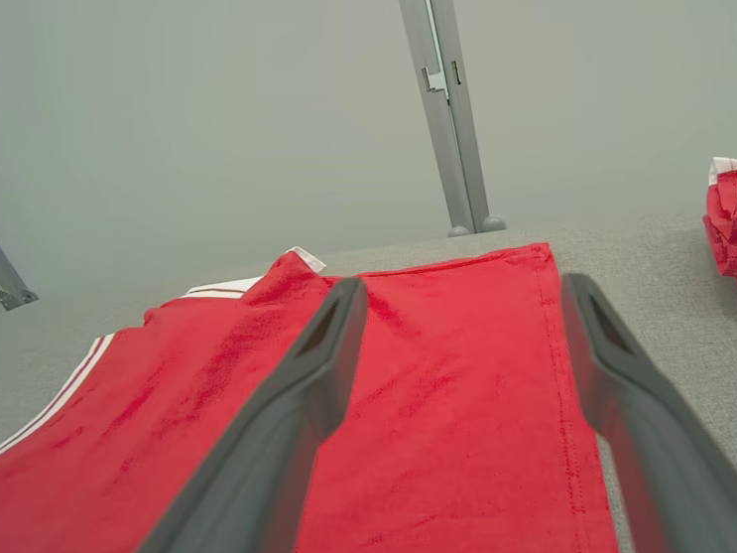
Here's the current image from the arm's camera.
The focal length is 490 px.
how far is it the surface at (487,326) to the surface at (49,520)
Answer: 11.3 inches
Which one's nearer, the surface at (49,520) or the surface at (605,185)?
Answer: The surface at (49,520)
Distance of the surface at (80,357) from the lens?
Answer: 19.0 inches
